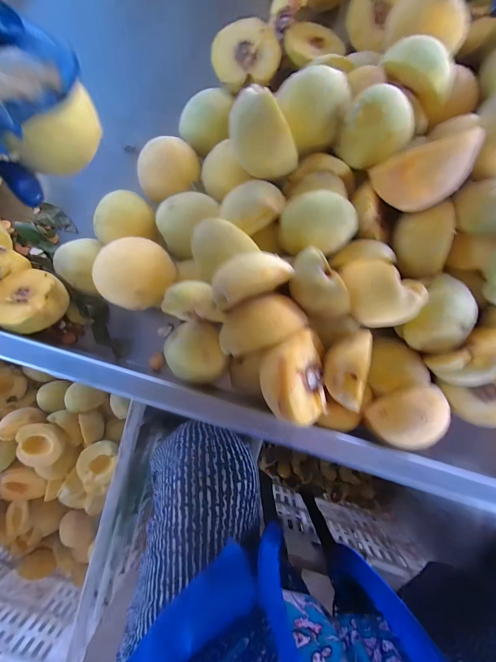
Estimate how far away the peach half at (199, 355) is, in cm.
28.0
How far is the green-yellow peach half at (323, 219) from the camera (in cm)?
24.7
